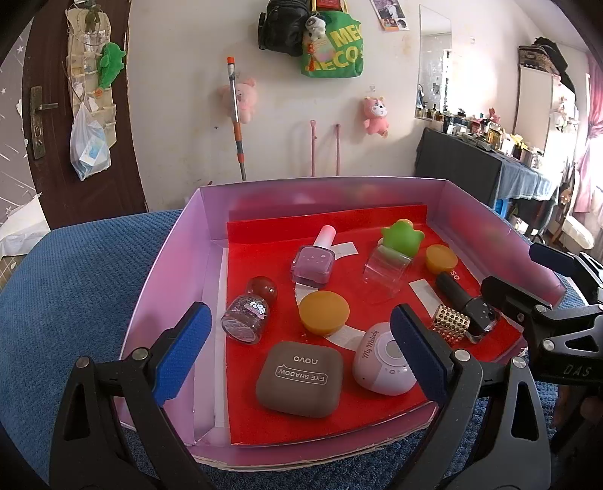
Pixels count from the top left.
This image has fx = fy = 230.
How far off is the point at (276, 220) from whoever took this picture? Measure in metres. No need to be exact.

roughly 0.24 m

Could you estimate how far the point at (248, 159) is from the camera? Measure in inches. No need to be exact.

roughly 49 in

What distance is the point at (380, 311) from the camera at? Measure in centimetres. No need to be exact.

roughly 18 cm

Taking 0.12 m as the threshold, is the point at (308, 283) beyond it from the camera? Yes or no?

yes

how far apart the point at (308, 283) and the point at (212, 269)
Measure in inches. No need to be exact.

roughly 4 in

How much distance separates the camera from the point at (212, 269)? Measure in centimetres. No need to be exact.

roughly 22 cm

